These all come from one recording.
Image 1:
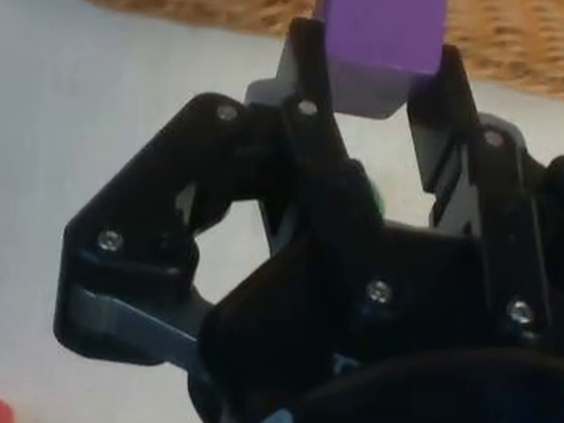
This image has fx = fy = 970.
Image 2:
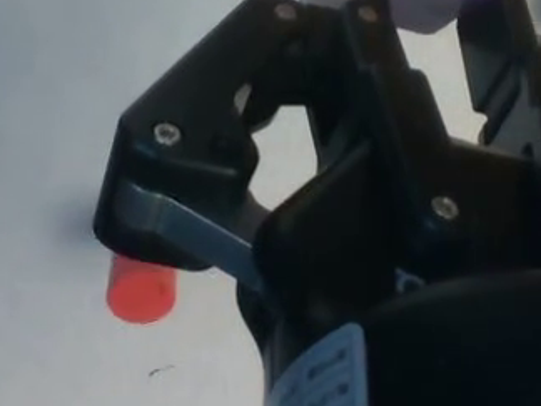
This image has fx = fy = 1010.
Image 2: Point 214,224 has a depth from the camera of 6 inches.
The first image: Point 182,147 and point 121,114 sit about 11 inches from each other.
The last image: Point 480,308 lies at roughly 5 inches from the camera.
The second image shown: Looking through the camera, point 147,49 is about 16 inches away.
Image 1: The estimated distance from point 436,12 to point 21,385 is 14 inches.
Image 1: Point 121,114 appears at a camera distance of 17 inches.
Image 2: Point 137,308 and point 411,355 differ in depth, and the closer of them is point 411,355.
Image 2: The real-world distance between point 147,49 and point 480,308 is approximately 12 inches.
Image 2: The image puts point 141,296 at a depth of 17 inches.
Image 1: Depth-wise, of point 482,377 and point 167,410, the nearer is point 482,377.
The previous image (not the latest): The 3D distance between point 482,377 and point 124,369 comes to 16 inches.
